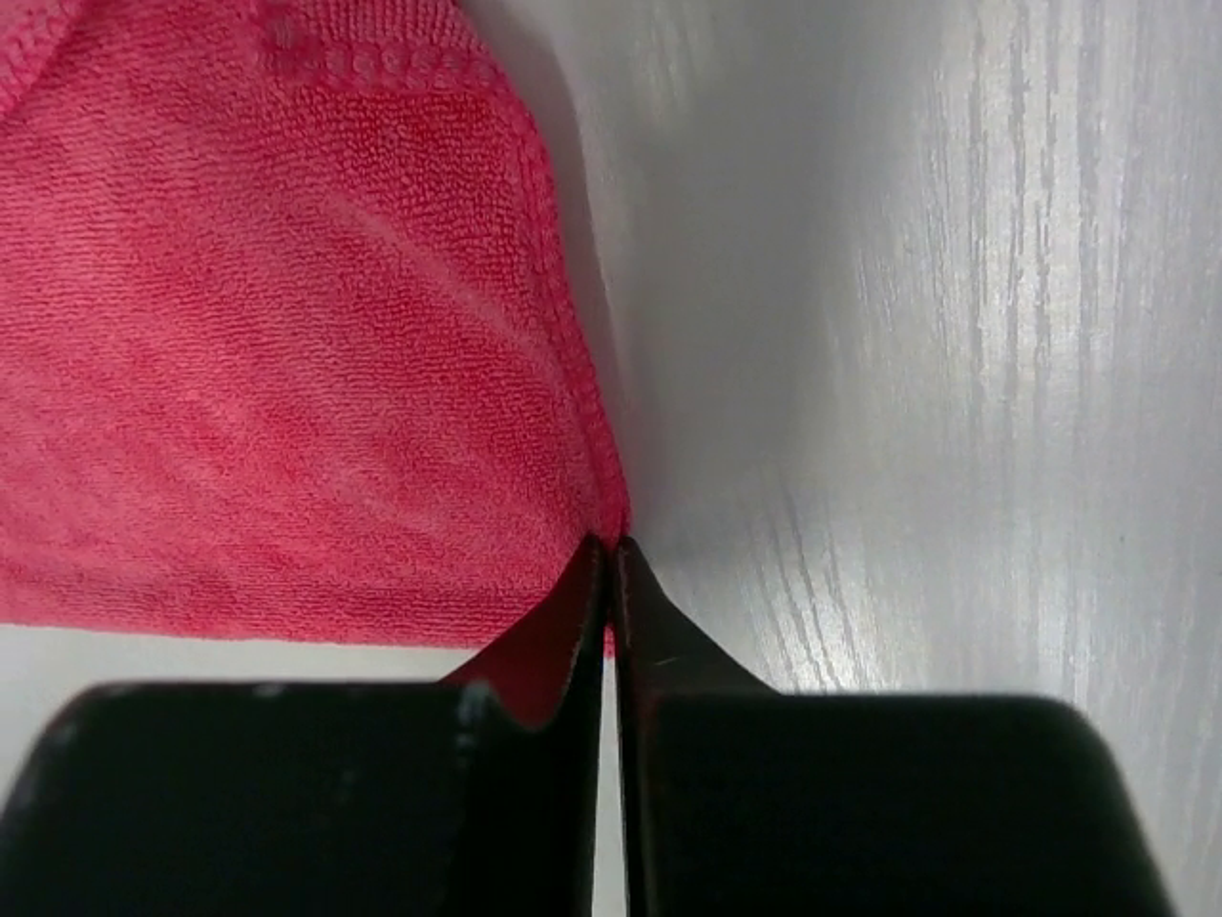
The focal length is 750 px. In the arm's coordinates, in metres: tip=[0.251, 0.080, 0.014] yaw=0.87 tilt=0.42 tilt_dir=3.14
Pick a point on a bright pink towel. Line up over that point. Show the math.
Bright pink towel: at (302, 415)
Spot straight below the gripper: (601, 541)
Gap right in the picture ≈ -0.058 m
Gap up in the picture ≈ 0.023 m
Picture right, in the arm's axes = (cos(yaw), sin(yaw)) = (cos(0.87), sin(0.87)) = (0.645, 0.764)
Picture up, in the arm's axes = (-sin(yaw), cos(yaw)) = (-0.764, 0.645)
Move = gap right × picture right + gap up × picture up = -0.058 × (0.645, 0.764) + 0.023 × (-0.764, 0.645) = (-0.055, -0.029) m
New position = tip + move = (0.251, 0.080) + (-0.055, -0.029) = (0.196, 0.051) m
Length of the move = √((-0.055)² + (-0.029)²) = 0.062 m
Lined up before the move (within 0.02 m)? 0.062 ≥ 0.02, so no
